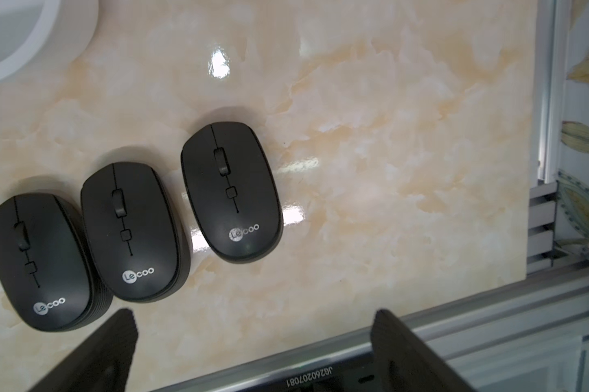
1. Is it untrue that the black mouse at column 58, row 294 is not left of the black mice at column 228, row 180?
yes
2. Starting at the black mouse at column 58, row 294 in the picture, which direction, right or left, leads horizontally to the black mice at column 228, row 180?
right
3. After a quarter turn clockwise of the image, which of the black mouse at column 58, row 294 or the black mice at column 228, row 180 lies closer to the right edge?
the black mice
